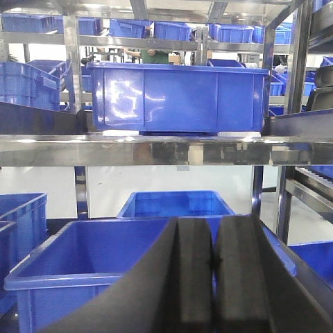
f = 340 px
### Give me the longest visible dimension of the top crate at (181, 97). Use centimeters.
Estimated 43 centimeters.

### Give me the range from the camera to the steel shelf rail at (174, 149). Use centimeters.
Approximately 50 centimeters.

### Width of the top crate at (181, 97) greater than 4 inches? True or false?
True.

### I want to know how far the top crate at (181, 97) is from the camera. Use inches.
Maybe 34 inches.

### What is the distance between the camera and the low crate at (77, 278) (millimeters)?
Close to 535 millimeters.

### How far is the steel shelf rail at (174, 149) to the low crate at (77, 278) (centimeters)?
Straight line: 26 centimeters.

